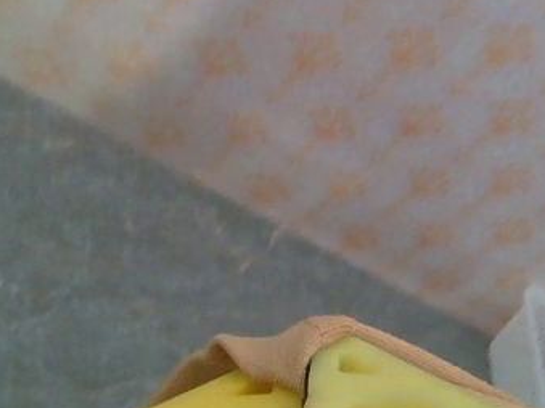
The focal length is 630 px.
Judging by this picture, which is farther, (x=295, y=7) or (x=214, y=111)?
(x=214, y=111)

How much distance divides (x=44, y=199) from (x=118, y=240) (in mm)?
80

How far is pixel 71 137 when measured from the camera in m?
0.669

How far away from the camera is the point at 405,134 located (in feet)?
2.223

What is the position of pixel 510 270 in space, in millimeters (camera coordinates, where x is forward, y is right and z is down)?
(838, 316, 88)

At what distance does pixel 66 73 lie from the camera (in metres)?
0.650

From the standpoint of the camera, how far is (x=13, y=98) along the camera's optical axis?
652mm

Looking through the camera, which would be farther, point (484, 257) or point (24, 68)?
point (484, 257)

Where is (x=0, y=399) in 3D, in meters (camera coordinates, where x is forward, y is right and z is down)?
(0.500, -0.204, 0.146)

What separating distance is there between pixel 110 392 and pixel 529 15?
499mm

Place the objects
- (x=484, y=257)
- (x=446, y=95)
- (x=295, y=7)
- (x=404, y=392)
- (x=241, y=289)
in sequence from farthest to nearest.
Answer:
(x=484, y=257)
(x=241, y=289)
(x=446, y=95)
(x=295, y=7)
(x=404, y=392)

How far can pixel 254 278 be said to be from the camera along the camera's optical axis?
71.6 cm

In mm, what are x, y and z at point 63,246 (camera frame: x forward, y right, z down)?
(598, -193, 38)

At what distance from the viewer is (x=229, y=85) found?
64.7 cm

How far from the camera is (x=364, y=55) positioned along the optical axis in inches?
23.89

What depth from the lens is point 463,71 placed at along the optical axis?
2.010 ft

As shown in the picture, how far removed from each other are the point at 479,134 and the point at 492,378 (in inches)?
14.56

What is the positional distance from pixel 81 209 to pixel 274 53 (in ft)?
0.799

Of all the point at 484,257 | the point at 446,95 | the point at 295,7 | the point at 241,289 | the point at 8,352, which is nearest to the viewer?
the point at 8,352

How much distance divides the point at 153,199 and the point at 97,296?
13.6 centimetres

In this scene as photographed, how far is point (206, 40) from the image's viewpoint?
0.609m

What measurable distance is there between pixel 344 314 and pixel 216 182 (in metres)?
0.219

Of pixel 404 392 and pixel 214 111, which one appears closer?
pixel 404 392
